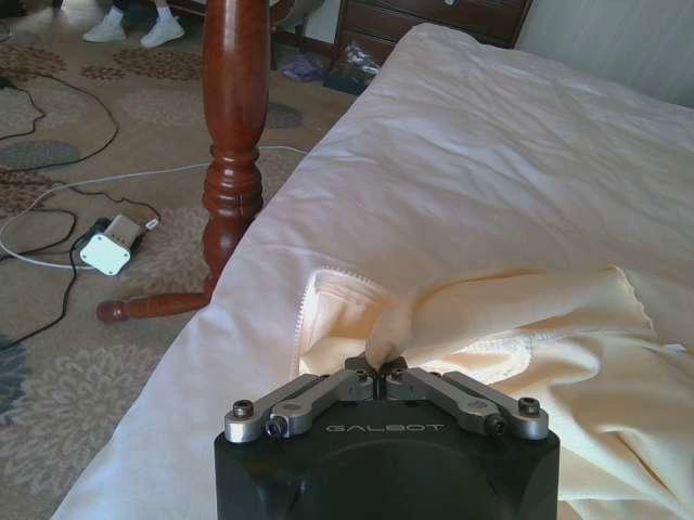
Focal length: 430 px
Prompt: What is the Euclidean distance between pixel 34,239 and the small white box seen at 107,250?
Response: 26.8 cm

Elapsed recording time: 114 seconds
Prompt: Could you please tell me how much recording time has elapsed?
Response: 114 seconds

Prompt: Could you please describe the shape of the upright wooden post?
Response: It is a tall, rounded post with turned, bulging rings near its lower part.

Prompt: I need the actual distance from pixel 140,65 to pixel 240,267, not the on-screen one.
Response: 255.0 cm

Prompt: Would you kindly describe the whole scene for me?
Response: A black gripper is holding a piece of pale yellow fabric on a bed with a white cover. To the left, a dark reddish-brown wooden post stands near a patterned carpet with cables running over it. In the background there are a person's feet in white shoes and some wooden drawers.

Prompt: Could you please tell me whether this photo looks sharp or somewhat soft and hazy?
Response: The photo looks somewhat soft and hazy, though the main objects are still clear.

